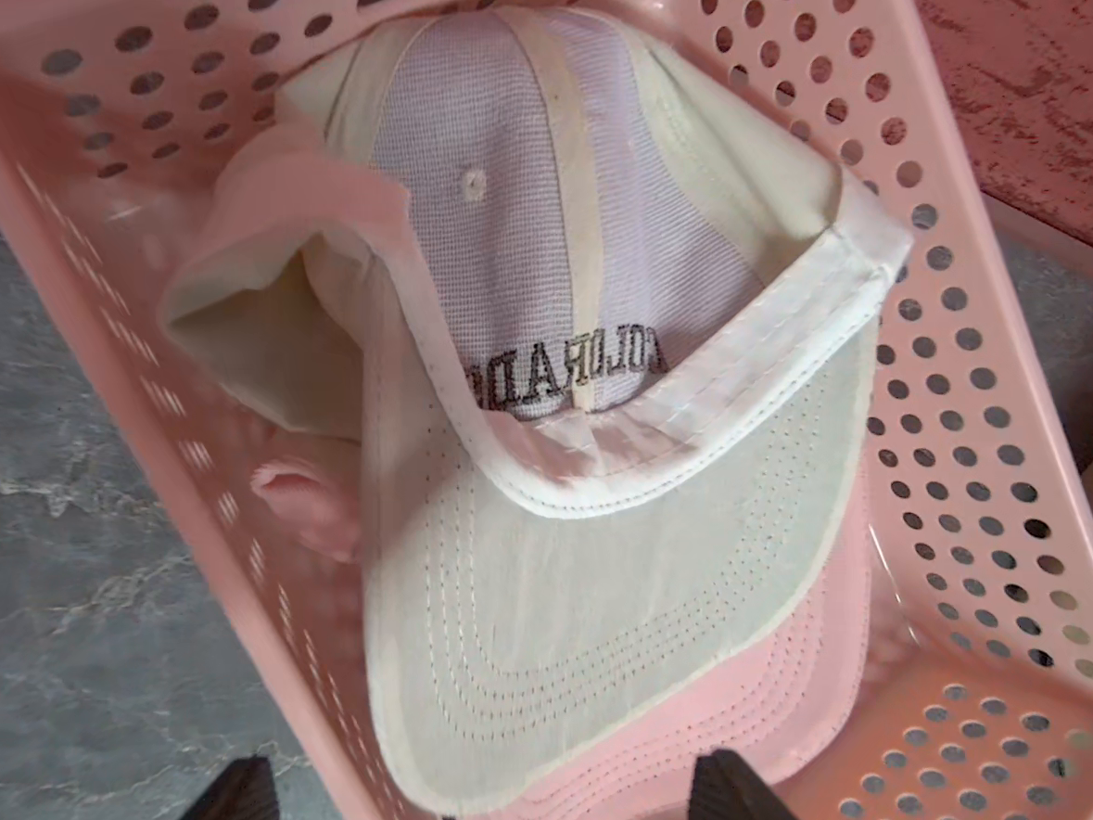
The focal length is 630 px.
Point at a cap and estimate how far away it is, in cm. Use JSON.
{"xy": [524, 235], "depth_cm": 17.3}
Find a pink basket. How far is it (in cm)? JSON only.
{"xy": [104, 49], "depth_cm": 13.0}
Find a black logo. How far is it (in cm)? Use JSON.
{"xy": [505, 390], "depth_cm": 17.4}
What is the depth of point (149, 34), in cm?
13.4
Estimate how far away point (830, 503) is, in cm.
21.3
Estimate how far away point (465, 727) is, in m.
0.151
